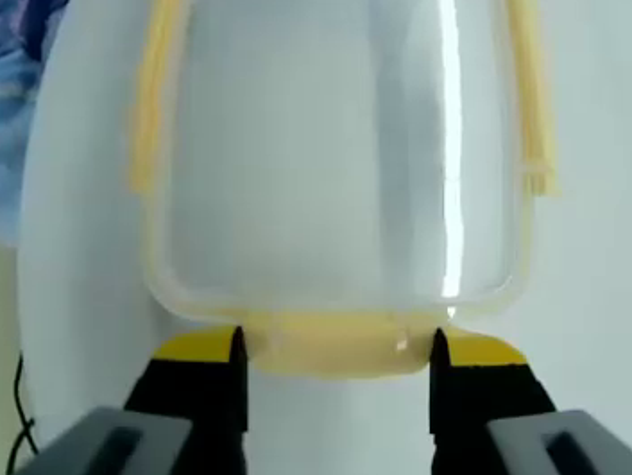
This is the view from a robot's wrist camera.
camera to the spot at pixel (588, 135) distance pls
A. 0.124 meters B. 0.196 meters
B. 0.196 meters
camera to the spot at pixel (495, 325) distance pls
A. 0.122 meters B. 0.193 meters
B. 0.193 meters
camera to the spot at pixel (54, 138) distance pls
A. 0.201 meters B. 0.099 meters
A. 0.201 meters
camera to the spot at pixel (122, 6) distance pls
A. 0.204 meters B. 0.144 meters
A. 0.204 meters
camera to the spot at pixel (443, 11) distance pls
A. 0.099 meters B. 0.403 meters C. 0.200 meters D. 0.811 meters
C. 0.200 meters
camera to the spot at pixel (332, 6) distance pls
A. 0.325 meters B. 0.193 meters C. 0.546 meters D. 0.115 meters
B. 0.193 meters
